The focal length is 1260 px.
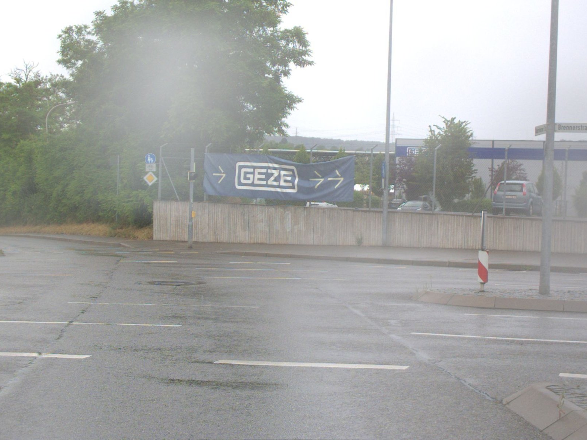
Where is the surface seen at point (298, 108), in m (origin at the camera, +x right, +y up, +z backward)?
(0.21, 4.33, -49.14)

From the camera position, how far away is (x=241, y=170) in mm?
44429

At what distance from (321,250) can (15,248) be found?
9.20 meters

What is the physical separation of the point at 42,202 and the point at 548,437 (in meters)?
71.8

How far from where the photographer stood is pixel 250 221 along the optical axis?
144 feet

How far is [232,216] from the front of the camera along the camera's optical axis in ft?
146

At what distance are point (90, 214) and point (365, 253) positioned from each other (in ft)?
110

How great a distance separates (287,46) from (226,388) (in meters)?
40.9

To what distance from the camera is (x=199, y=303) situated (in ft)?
61.5

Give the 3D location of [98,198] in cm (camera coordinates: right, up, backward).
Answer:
(-1012, 113, -6510)

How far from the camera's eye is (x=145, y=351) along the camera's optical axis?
12.5m

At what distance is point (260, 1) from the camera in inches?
1881

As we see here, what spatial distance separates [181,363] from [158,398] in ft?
6.59

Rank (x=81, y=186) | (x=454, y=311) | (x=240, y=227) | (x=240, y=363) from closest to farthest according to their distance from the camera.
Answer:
(x=240, y=363) → (x=454, y=311) → (x=240, y=227) → (x=81, y=186)

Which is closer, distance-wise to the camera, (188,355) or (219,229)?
(188,355)

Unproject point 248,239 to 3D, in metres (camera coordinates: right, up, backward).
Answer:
(-1.57, -0.68, -44.06)

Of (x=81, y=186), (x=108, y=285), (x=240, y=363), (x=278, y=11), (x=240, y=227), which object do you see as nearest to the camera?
(x=240, y=363)

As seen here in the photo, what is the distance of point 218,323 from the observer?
15.6 metres

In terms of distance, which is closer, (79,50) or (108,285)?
(108,285)

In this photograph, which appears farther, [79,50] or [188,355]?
[79,50]

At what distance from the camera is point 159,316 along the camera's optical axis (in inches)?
679

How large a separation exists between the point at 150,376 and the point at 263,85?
37.1m

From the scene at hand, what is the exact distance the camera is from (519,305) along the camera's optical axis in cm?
1871
